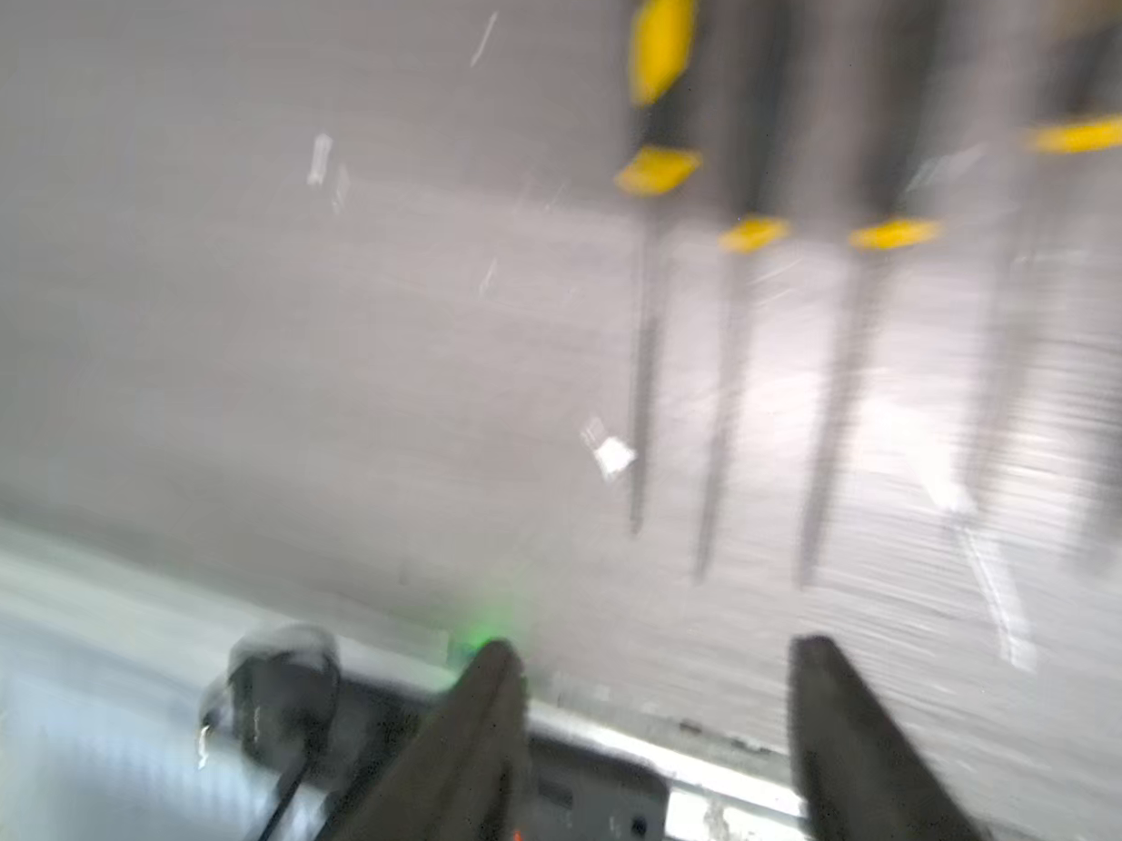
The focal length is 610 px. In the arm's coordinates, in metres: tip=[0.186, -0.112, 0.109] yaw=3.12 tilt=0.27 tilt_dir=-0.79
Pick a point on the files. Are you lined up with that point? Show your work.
Files: pixel (749, 236)
Going straight down, the gripper lands at: (708, 415)
Gap right in the picture ≈ 0.010 m
Gap up in the picture ≈ 0.051 m
Picture right, in the arm's axes = (cos(yaw), sin(yaw)) = (cos(3.12), sin(3.12)) = (-1.000, 0.022)
Picture up, in the arm's axes = (-sin(yaw), cos(yaw)) = (-0.022, -1.000)
Move = gap right × picture right + gap up × picture up = 0.010 × (-1.000, 0.022) + 0.051 × (-0.022, -1.000) = (-0.011, -0.051) m
Goal = tip + move = (0.186, -0.112) + (-0.011, -0.051) = (0.175, -0.163) m
Distance to move = √((-0.011)² + (-0.051)²) = 0.052 m
Lined up (within 0.02 m)? 0.052 ≥ 0.02, so no
